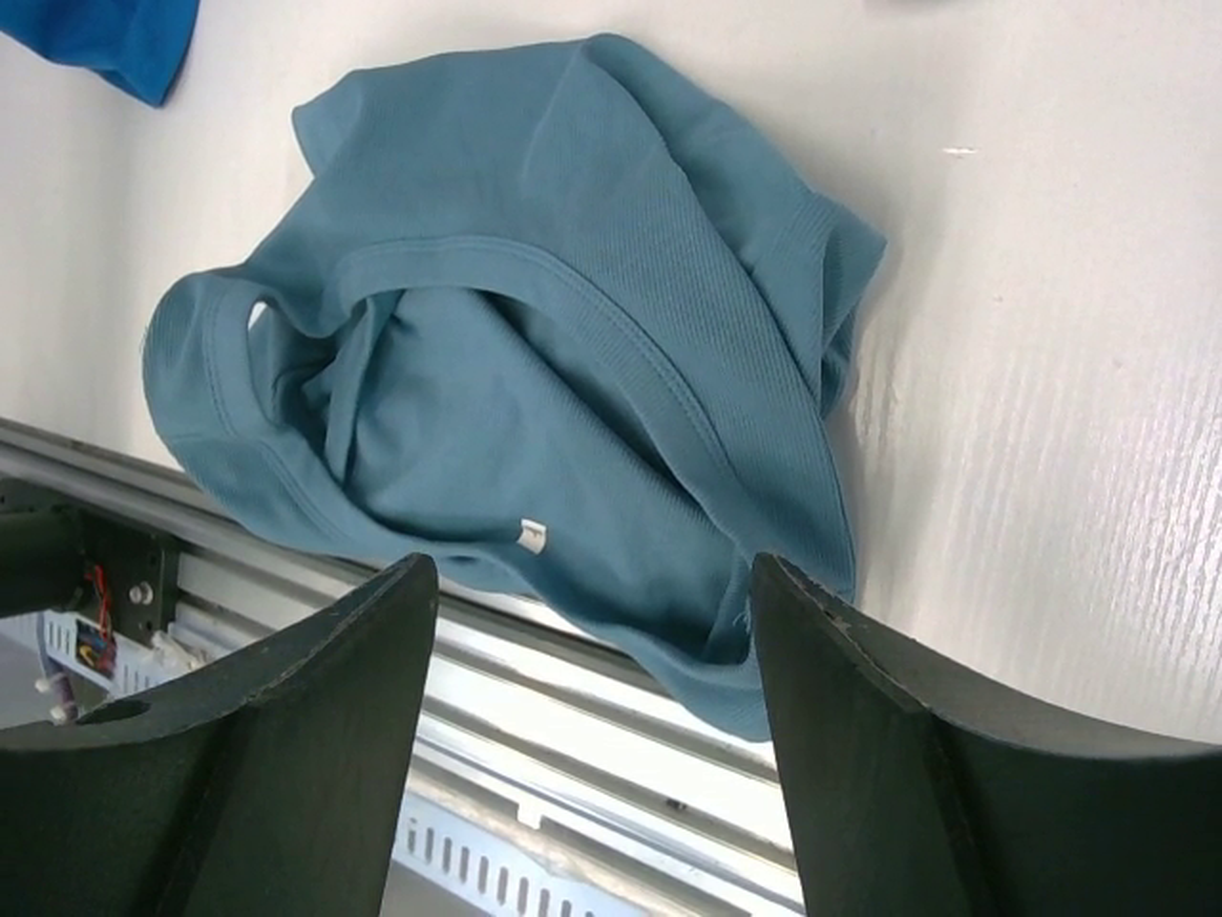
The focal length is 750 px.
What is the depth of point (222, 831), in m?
0.065
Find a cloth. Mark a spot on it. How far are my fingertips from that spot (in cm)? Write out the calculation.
Where the fingertips would meet: pixel (592, 566), depth: about 14.9 cm
Cloth: pixel (541, 362), depth: about 26.6 cm
Forward = object depth - fingertip depth = 26.6 - 14.9 = 11.7 cm
Right of the fingertips: about -2.1 cm
Down from the fingertips: about -5.7 cm
Total distance = sqrt(forward^2 + right^2 + down^2) = sqrt(11.7^2 + (-2.1)^2 + (-5.7)^2) = 13.2 cm
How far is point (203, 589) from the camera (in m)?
0.430
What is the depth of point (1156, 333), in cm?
21.0
